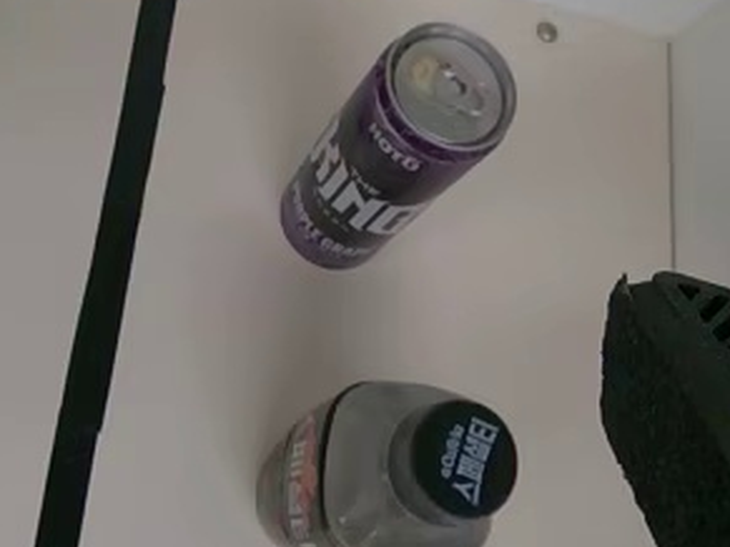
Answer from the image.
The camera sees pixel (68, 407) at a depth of 442 mm.
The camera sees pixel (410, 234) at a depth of 524 mm.
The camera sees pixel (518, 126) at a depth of 567 mm.
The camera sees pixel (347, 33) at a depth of 548 mm.
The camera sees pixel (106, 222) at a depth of 472 mm.
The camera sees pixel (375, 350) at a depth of 499 mm.
